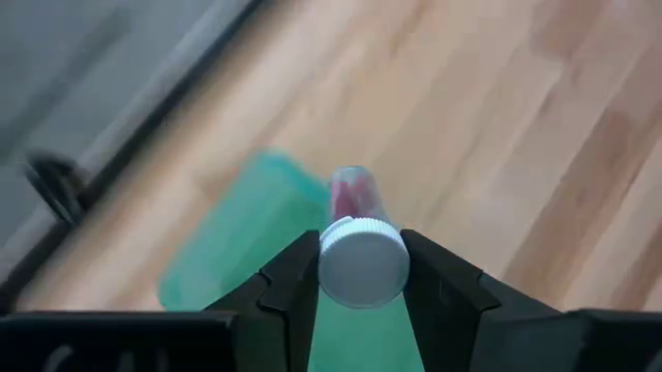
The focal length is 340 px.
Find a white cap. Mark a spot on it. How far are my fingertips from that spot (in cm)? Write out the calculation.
Where the fingertips would meet: pixel (364, 247), depth ~ 11.0 cm
White cap: pixel (364, 256), depth ~ 9.0 cm
Ahead = object depth - fingertip depth = 9.0 - 11.0 = -2.0 cm
Right of the fingertips ~ -0.2 cm
Down from the fingertips ~ -0.1 cm
Straight-line distance = sqrt(ahead**2 + right**2 + down**2) = sqrt((-2.0)**2 + (-0.2)**2 + (-0.1)**2) = 2.0 cm
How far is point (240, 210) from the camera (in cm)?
29.8
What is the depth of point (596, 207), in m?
0.262
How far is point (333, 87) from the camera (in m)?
0.315
